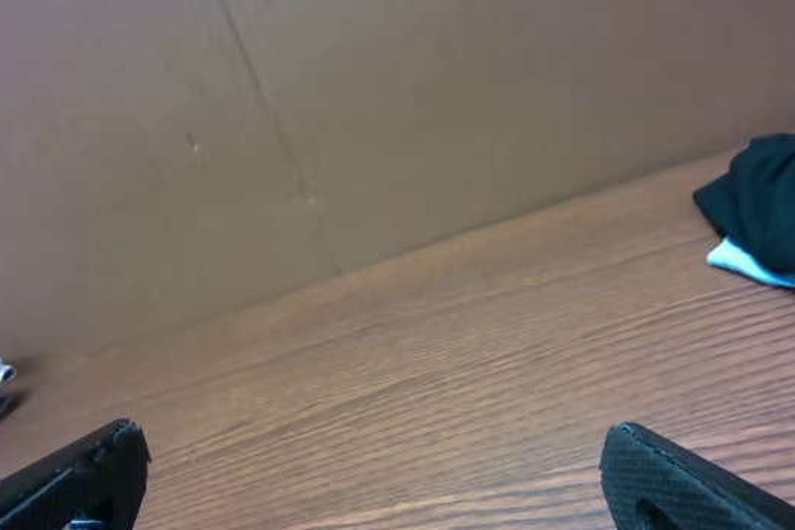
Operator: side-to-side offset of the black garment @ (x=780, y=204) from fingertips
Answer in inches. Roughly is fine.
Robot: Right 12 in
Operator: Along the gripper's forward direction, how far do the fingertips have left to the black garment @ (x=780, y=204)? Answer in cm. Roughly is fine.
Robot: Around 29 cm
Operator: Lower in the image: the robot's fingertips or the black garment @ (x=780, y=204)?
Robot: The robot's fingertips
